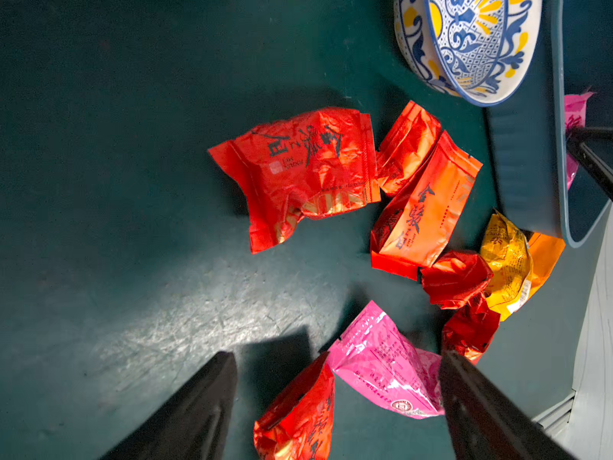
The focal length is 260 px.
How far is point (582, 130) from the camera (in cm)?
23.8
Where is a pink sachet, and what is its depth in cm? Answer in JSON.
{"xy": [387, 369], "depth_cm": 18.4}
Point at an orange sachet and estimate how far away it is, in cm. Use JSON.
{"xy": [415, 224], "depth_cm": 17.9}
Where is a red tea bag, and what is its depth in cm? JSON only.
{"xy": [300, 165], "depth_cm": 12.9}
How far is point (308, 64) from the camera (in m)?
0.15
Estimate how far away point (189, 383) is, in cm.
8.0
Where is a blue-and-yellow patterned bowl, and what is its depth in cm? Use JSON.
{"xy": [466, 42], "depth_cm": 19.6}
